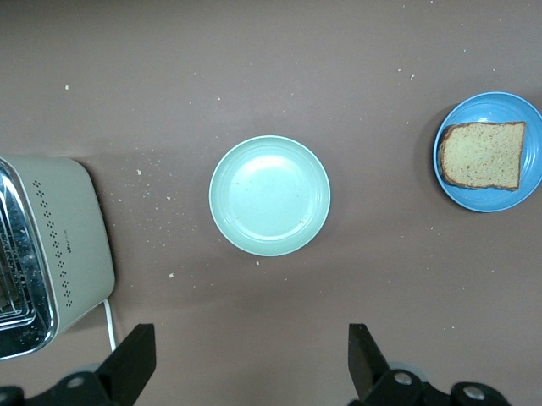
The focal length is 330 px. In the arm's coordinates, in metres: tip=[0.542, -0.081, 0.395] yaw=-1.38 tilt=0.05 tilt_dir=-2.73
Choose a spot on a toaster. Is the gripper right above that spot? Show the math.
Toaster: pixel (57, 274)
Going straight down, the gripper lands at: (265, 212)
Error right in the picture ≈ -0.259 m
Error up in the picture ≈ -0.048 m
Picture right, in the arm's axes = (cos(yaw), sin(yaw)) = (cos(-1.38), sin(-1.38)) = (0.190, -0.982)
Picture up, in the arm's axes = (-sin(yaw), cos(yaw)) = (0.982, 0.190)
Move = error right × picture right + error up × picture up = -0.259 × (0.190, -0.982) + (-0.048) × (0.982, 0.190) = (-0.096, 0.245) m
New position = tip + move = (0.542, -0.081) + (-0.096, 0.245) = (0.446, 0.164) m
Length of the move = √((-0.096)² + 0.245²) = 0.263 m
Lined up (within 0.02 m)? 0.263 ≥ 0.02, so no
